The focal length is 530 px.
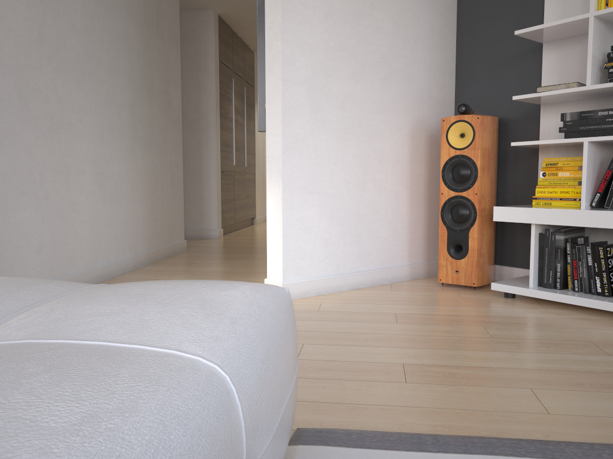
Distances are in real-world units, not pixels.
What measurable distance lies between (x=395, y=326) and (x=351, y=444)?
3.68ft

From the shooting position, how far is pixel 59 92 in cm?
295

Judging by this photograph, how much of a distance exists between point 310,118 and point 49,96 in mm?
1409

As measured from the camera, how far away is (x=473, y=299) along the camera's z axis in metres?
2.87

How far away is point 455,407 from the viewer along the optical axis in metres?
1.49

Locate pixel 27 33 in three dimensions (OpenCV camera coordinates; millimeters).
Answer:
(-1405, -989, 2671)

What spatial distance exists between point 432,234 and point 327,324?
1.47m

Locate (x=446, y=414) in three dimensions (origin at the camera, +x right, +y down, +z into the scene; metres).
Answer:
(0.38, 0.51, 1.45)

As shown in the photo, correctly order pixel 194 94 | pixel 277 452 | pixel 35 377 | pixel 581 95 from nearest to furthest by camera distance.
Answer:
1. pixel 35 377
2. pixel 277 452
3. pixel 581 95
4. pixel 194 94

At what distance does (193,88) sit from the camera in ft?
19.2

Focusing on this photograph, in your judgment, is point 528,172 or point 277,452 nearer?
point 277,452

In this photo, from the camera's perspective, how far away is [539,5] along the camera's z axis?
3.10m

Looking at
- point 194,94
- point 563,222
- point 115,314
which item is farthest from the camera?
point 194,94

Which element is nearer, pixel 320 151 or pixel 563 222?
pixel 563 222

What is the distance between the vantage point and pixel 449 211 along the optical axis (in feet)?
10.4

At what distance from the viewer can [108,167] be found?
3500mm

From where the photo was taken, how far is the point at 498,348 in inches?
79.6

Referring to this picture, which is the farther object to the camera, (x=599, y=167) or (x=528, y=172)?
(x=528, y=172)

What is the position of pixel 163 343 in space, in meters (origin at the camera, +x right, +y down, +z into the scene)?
(-0.19, 0.15, 0.71)

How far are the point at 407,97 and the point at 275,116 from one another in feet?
3.20

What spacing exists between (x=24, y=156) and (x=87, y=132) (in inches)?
24.7

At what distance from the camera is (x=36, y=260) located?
109 inches

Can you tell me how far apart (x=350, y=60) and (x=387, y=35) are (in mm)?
349
